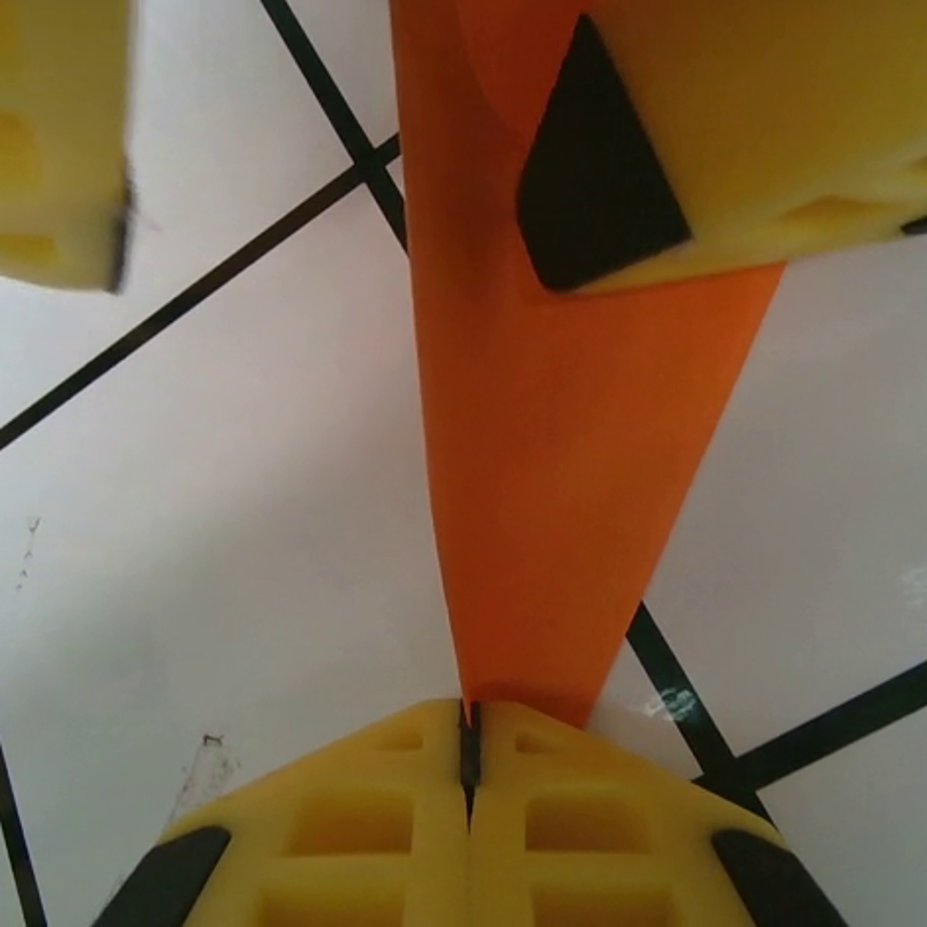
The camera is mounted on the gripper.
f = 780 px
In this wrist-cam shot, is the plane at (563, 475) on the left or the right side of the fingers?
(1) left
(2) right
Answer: 2
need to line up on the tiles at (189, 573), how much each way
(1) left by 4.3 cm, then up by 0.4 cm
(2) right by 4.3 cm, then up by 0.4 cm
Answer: 1
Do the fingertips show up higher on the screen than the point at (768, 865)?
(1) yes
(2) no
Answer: 1
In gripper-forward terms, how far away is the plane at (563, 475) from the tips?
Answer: 1.8 cm
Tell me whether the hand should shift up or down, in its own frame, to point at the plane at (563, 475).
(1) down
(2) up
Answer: 2
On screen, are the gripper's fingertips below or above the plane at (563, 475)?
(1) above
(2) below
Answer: 2
